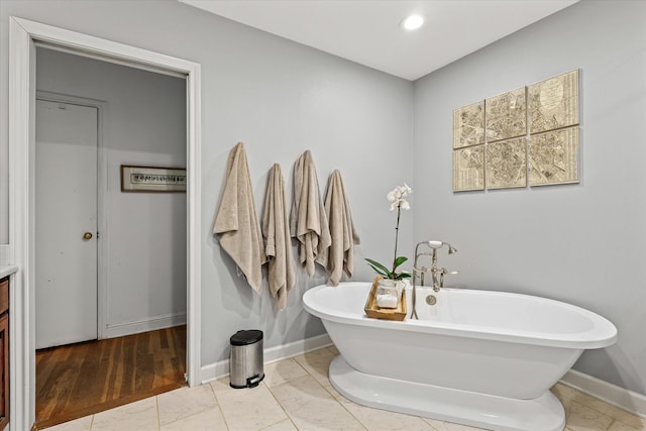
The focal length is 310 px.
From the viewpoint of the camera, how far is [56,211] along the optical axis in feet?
8.46

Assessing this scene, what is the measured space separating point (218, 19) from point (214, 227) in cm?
140

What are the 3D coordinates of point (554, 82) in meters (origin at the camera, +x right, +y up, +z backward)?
(1.54, 0.89, -2.09)

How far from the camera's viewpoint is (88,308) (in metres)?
2.70

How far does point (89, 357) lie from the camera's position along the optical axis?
243 cm

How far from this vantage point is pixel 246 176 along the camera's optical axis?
6.99 ft

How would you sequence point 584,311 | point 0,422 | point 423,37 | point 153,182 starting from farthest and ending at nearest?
point 153,182, point 423,37, point 584,311, point 0,422

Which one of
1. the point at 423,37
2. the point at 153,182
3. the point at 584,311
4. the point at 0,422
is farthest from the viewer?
the point at 153,182

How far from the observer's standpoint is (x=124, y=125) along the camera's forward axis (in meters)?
2.86

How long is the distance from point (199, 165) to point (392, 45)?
1.75m

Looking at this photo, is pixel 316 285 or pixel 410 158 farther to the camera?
pixel 410 158

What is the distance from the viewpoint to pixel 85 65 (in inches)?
106

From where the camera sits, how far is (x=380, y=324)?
1.70m

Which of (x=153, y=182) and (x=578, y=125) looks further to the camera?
(x=153, y=182)

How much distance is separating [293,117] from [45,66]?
2046mm

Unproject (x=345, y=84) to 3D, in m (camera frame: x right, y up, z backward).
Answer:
(0.20, 1.13, -2.71)

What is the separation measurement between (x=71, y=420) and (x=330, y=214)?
1.98m

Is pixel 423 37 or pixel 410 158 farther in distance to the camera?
pixel 410 158

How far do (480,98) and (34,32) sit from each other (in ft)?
9.48

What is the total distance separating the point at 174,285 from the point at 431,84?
316 cm

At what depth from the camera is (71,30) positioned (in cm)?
167

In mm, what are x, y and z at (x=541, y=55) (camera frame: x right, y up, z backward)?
(1509, 1108, -2170)

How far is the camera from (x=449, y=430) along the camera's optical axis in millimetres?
1611
